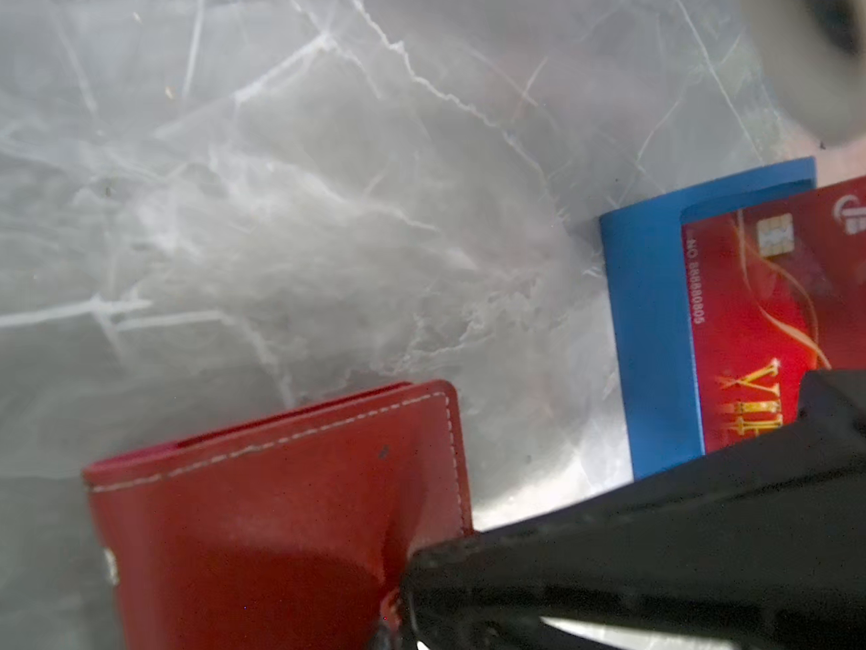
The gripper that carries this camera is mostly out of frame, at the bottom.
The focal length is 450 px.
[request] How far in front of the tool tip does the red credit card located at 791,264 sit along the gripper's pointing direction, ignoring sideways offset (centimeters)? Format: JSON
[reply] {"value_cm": 7.8}
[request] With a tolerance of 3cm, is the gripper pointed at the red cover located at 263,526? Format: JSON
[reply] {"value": false}
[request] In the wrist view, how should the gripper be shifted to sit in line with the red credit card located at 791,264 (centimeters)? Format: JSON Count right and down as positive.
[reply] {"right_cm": 12.1, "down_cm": -5.8}
